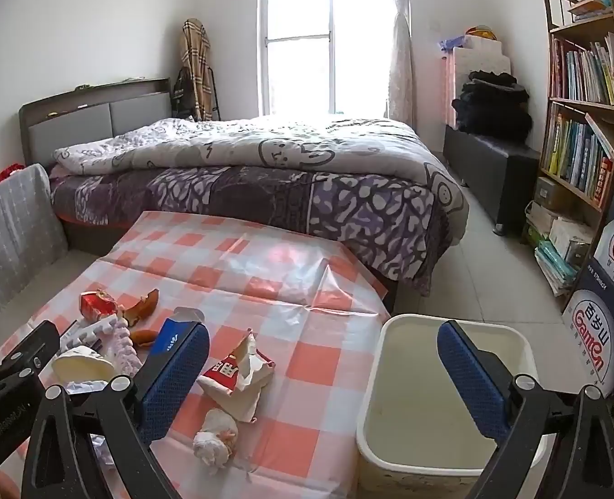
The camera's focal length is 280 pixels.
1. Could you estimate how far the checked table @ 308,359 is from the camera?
Somewhere near 322 mm.
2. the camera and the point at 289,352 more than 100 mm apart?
yep
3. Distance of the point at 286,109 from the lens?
The point at 286,109 sits about 2582 mm away.
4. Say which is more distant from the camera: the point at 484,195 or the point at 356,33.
The point at 356,33, it's more distant.
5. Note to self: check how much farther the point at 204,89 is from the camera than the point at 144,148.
Estimated 1480 mm.
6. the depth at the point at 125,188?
Around 806 mm.
